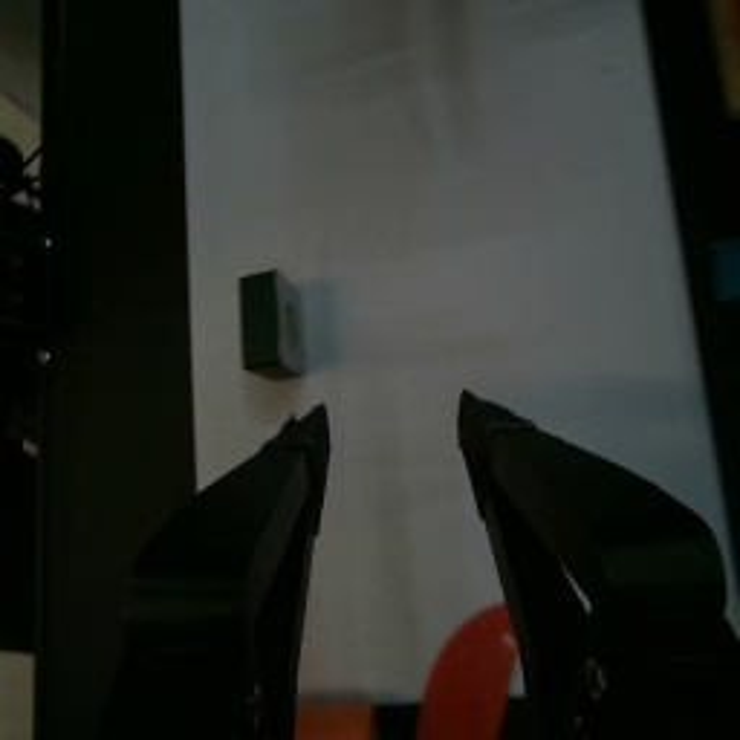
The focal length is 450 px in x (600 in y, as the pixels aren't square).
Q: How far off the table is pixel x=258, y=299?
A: Its height is 3.6 centimeters.
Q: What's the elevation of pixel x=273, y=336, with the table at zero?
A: Its height is 3.6 centimeters.
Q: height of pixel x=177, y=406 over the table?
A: It's 0.0 centimeters up.
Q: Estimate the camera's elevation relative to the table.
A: The camera is at 24.2 centimeters.
